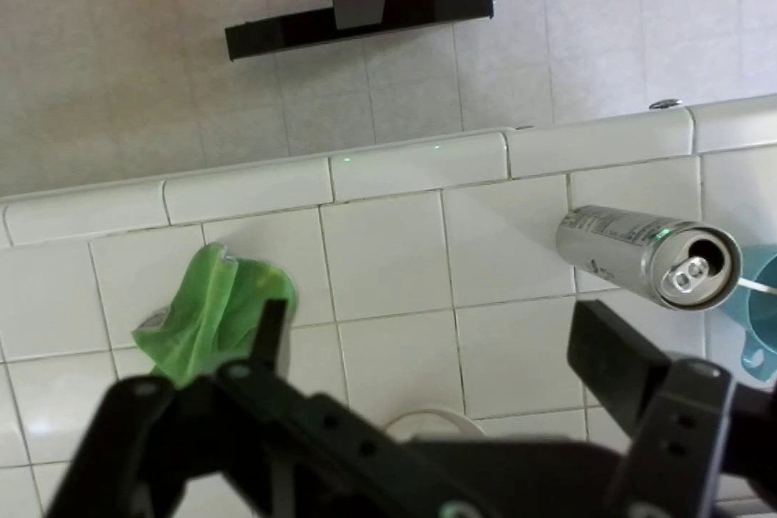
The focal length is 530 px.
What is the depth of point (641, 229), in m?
0.35
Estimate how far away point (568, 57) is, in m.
1.34
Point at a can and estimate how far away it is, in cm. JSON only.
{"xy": [668, 257], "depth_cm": 32.0}
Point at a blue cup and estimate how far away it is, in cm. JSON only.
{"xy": [757, 310], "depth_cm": 46.0}
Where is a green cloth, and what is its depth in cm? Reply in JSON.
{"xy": [204, 333], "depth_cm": 45.9}
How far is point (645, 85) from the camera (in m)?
1.34
